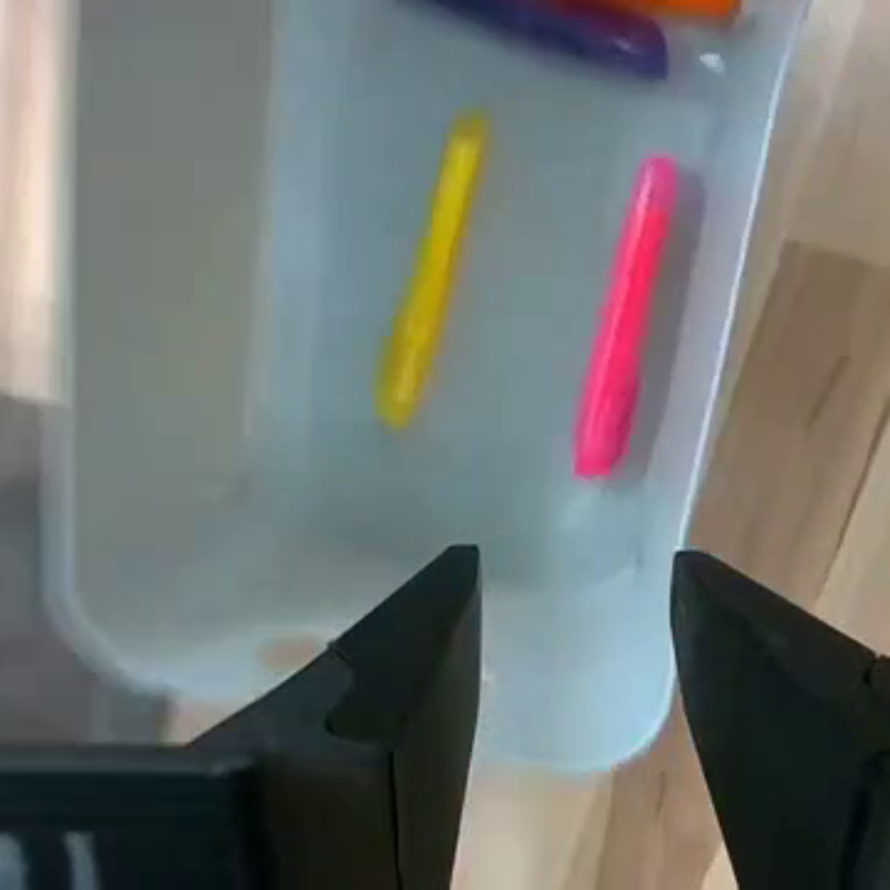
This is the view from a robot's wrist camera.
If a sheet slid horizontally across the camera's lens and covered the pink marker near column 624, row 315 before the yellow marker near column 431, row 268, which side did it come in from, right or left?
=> right
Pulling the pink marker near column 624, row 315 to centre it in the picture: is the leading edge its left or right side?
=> left
